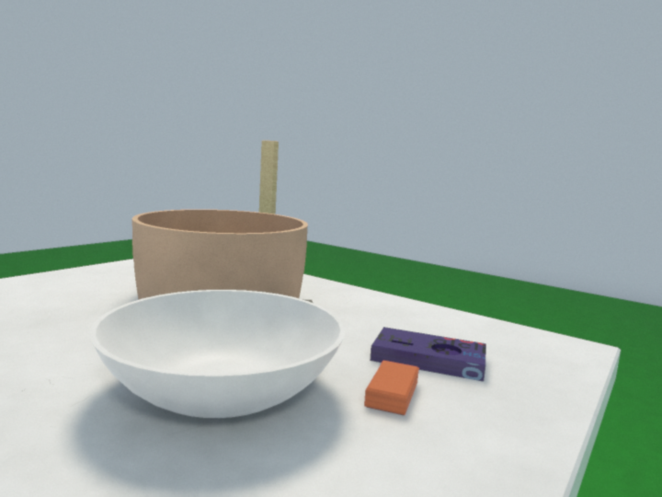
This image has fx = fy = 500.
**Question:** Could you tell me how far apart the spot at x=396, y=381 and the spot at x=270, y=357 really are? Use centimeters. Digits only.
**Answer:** 9.0

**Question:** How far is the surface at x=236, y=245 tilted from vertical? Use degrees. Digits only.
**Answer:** 0

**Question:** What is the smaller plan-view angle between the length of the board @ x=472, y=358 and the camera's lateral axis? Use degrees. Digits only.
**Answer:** 18

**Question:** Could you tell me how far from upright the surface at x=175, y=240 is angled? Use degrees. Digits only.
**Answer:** 0

